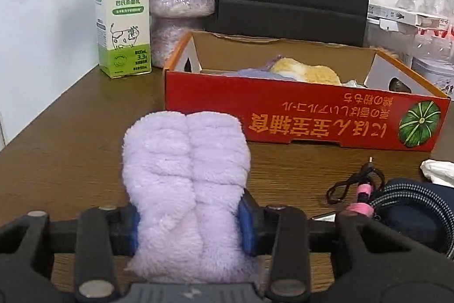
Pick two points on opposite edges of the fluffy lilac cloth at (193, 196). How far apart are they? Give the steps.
True span ≈ 4.5 cm
Endpoints: (129, 199), (241, 195)
Apparent span = √((241 − 129)² + (199 − 195)²) = 112 px
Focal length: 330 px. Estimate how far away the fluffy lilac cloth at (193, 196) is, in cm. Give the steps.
Depth = focal length × true span / apparent span = 330 × 4.5 / 112 = 13.3 cm
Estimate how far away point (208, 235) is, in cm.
11.4
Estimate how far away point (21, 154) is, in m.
0.299
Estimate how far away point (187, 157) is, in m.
0.137
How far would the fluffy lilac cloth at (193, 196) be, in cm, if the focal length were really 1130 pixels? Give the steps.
Depth = focal length × true span / apparent span = 1130 × 4.5 / 112 = 45.4 cm
